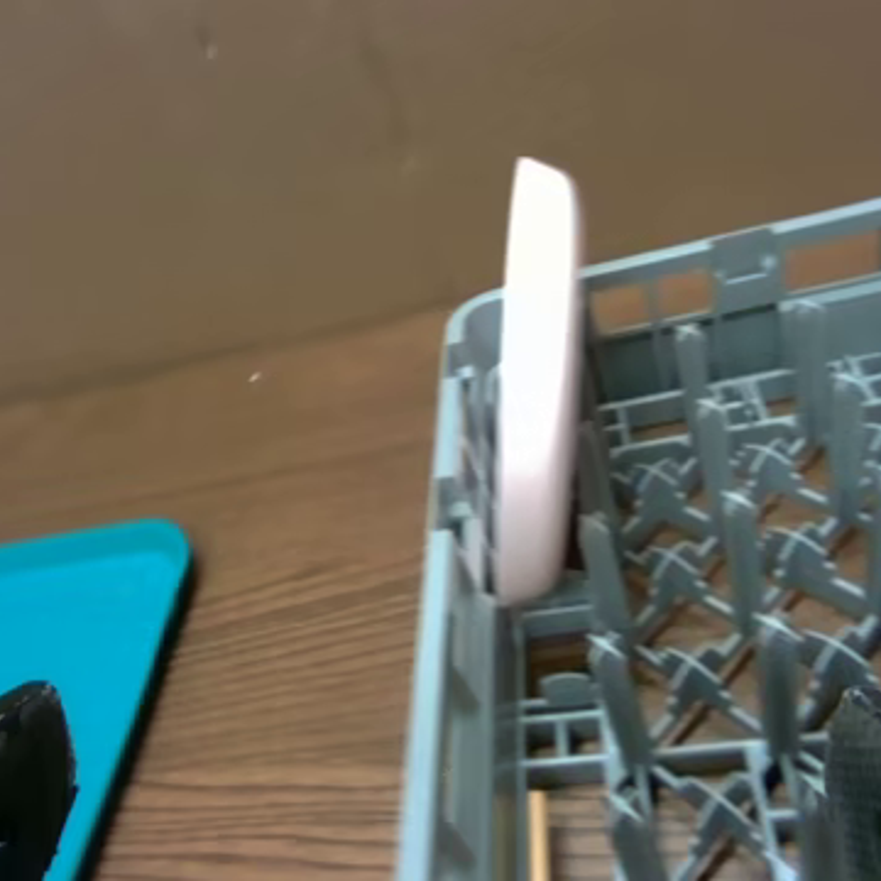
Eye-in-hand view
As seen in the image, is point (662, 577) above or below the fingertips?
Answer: In the image, point (662, 577) is above the fingertips.
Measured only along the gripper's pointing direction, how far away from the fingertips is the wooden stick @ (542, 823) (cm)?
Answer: It's 14.1cm.
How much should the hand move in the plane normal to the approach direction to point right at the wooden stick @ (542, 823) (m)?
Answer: Shift 0.036m to the right and 0.187m down.
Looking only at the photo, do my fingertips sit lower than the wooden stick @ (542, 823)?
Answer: No.
